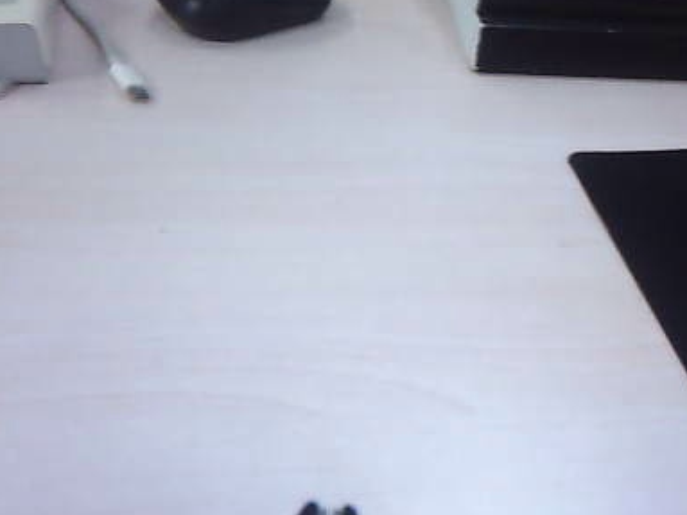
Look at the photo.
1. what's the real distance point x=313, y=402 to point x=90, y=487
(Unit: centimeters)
roughly 6.7 centimeters
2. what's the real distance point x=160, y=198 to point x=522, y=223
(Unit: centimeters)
roughly 15.0 centimeters
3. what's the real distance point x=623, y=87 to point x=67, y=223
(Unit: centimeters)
roughly 29.3 centimeters
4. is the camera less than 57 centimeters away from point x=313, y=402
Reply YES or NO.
YES
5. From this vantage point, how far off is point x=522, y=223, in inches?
roughly 13.3 inches
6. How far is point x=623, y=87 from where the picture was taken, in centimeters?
roughly 43.3 centimeters
